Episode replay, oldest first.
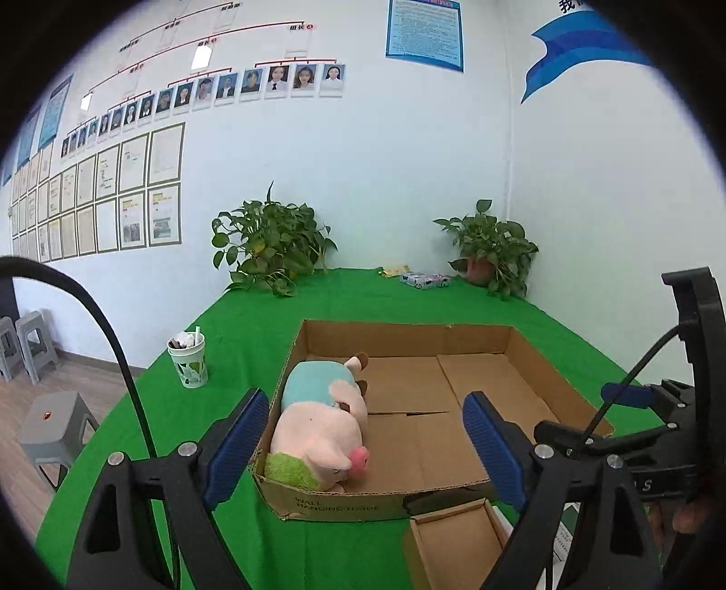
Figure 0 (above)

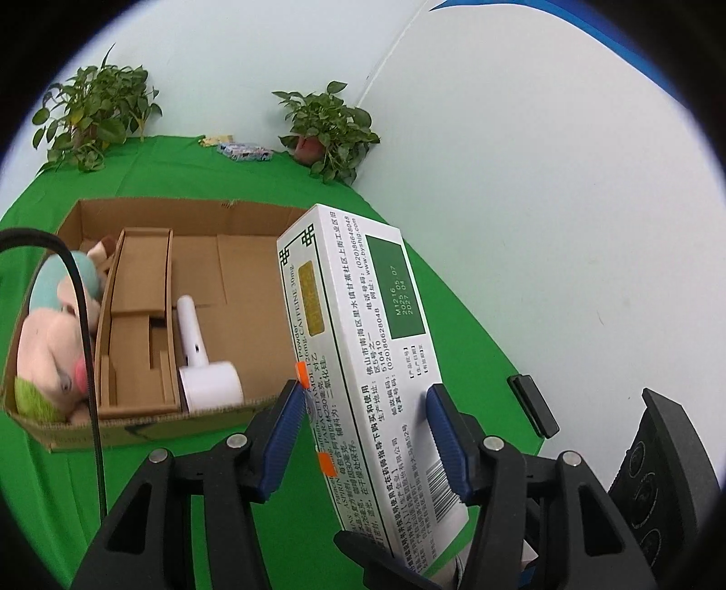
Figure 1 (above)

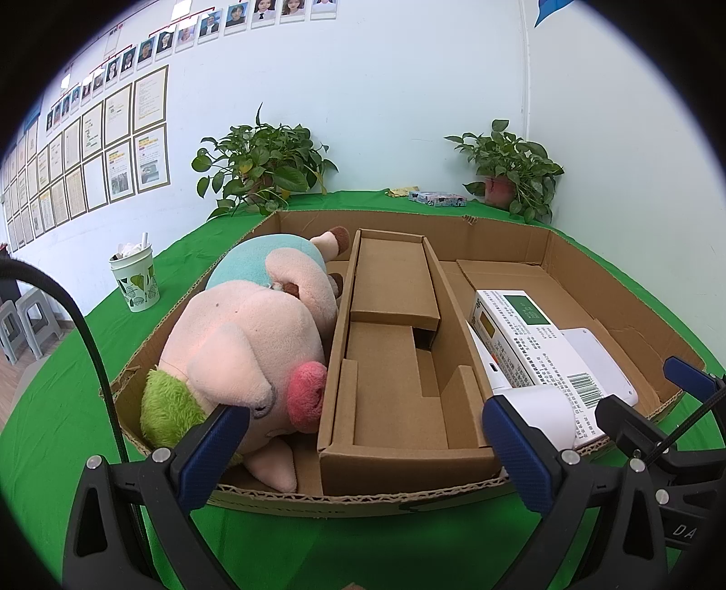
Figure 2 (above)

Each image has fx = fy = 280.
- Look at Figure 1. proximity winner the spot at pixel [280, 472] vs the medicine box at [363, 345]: the spot at pixel [280, 472]
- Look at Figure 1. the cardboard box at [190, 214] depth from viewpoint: 37.4 cm
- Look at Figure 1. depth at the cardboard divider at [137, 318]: 22.8 cm
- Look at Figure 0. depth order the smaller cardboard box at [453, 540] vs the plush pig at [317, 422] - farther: the plush pig
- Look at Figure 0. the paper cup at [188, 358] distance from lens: 38.6 cm
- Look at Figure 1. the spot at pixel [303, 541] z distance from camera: 19.4 cm
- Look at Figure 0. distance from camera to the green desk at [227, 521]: 20.6 cm
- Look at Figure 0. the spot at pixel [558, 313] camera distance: 86.3 cm
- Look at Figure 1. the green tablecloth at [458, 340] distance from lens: 57.8 cm
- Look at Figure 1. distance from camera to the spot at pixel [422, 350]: 12.5 cm
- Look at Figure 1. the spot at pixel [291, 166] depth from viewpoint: 93.6 cm
